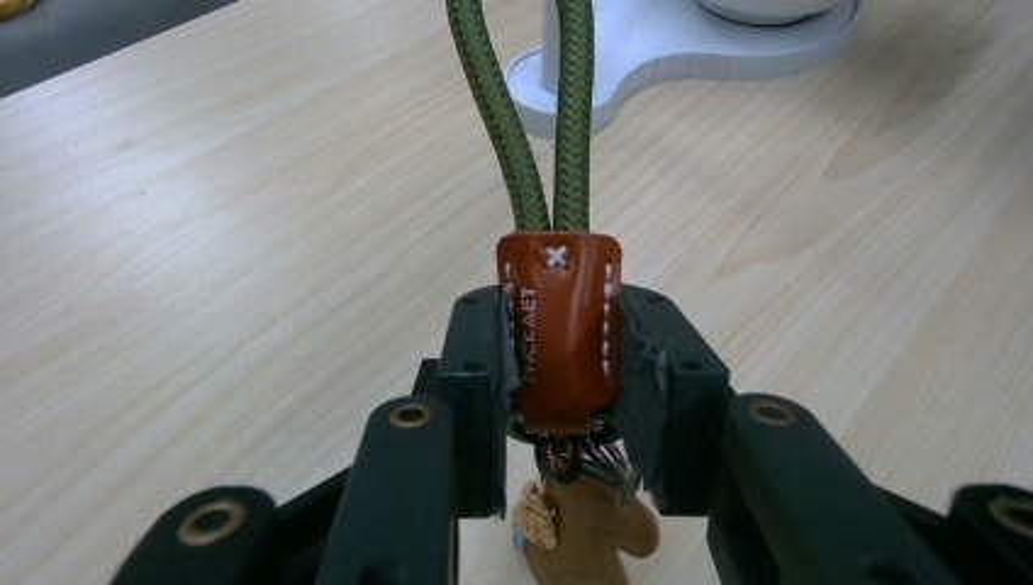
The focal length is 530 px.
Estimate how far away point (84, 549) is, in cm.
16.5
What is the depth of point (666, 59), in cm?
27.4
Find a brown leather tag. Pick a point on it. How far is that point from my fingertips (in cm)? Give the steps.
Where the fingertips would meet: at (564, 322), depth ≈ 11.2 cm
Brown leather tag: at (556, 264), depth ≈ 8.6 cm
Ahead = object depth − fingertip depth = 8.6 − 11.2 = -2.6 cm
Right of the fingertips ≈ -0.4 cm
Down from the fingertips ≈ -1.1 cm
Distance = √(ahead² + right² + down²) = √((-2.6)² + (-0.4)² + (-1.1)²) = 2.9 cm
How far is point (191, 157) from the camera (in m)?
0.26
